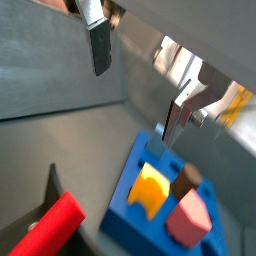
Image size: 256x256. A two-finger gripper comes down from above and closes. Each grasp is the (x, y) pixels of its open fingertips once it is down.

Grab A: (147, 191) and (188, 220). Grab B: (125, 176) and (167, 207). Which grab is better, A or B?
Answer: B

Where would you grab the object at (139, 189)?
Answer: [[128, 178], [165, 207]]

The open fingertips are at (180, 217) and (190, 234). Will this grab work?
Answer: No

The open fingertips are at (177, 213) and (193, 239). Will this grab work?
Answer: No

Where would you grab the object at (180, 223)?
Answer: [[171, 201], [203, 251]]

